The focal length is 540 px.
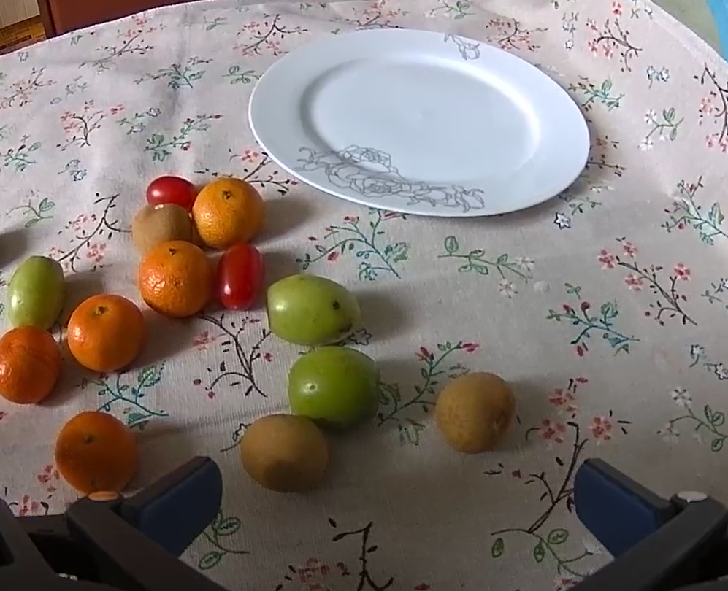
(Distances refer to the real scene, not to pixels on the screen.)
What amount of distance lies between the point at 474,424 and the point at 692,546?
0.372 feet

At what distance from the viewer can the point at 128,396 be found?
20.1cm

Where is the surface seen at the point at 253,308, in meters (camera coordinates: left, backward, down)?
(0.048, -0.231, 0.005)

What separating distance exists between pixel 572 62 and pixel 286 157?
0.836ft

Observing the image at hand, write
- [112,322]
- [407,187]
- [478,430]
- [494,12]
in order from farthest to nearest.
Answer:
[494,12], [407,187], [112,322], [478,430]

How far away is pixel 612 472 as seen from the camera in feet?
0.373

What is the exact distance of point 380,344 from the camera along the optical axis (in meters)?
0.221

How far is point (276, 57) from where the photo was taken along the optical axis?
368mm

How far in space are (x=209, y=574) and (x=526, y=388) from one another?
13.9cm

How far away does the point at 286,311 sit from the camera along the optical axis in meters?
0.205

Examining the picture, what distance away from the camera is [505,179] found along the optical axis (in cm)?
28.1

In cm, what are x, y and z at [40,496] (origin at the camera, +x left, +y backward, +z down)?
(12.4, -17.0, 7.3)

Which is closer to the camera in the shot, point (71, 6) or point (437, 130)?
point (437, 130)

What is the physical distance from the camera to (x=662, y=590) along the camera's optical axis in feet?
0.193

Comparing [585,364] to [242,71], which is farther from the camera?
[242,71]

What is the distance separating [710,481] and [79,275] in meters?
0.299

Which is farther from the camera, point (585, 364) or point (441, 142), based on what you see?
point (441, 142)

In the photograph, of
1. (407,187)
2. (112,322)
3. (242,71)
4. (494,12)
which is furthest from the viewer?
(494,12)

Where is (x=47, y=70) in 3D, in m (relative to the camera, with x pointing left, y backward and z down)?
(0.263, -0.368, -0.190)

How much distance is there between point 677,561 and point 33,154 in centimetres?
37.9

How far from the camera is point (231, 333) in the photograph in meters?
0.221

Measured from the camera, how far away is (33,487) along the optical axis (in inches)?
6.76

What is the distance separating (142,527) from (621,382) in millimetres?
195
